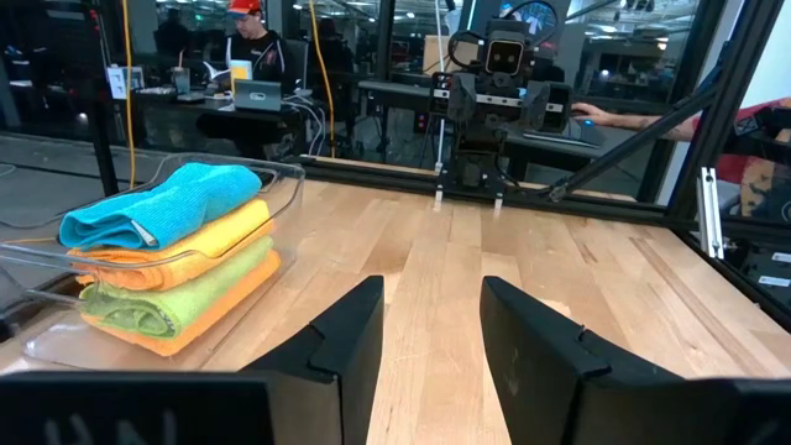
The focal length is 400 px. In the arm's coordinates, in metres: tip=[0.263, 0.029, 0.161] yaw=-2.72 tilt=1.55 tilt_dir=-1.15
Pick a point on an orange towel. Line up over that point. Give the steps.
Orange towel: at (166, 347)
Going straight down, the gripper lands: below the image
Gap right in the image ≈ -0.177 m
Gap up in the image ≈ 0.157 m
Image right, in the arm's axes = (cos(yaw), sin(yaw)) = (cos(-2.72), sin(-2.72)) = (-0.912, -0.409)
Image up, in the arm's axes = (-sin(yaw), cos(yaw)) = (0.409, -0.912)
Move = gap right * image right + gap up * image up = -0.177 * (-0.912, -0.409) + 0.157 * (0.409, -0.912) = (0.226, -0.071) m
Goal = tip + move = (0.263, 0.029) + (0.226, -0.071) = (0.489, -0.042) m
Distance to move = sqrt(0.226^2 + (-0.071)^2) = 0.237 m
Lined up before moving (within 0.02 m)? 0.237 >= 0.02, so no
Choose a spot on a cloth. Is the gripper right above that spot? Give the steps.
Cloth: at (143, 220)
Going straight down, the gripper lands: below the image
Gap right in the image ≈ -0.189 m
Gap up in the image ≈ 0.170 m
Image right, in the arm's axes = (cos(yaw), sin(yaw)) = (cos(-2.72), sin(-2.72)) = (-0.912, -0.409)
Image up, in the arm's axes = (-sin(yaw), cos(yaw)) = (0.409, -0.912)
Move = gap right * image right + gap up * image up = -0.189 * (-0.912, -0.409) + 0.170 * (0.409, -0.912) = (0.242, -0.078) m
Goal = tip + move = (0.263, 0.029) + (0.242, -0.078) = (0.505, -0.049) m
Distance to move = sqrt(0.242^2 + (-0.078)^2) = 0.254 m
Lined up (within 0.02 m)? 0.254 >= 0.02, so no
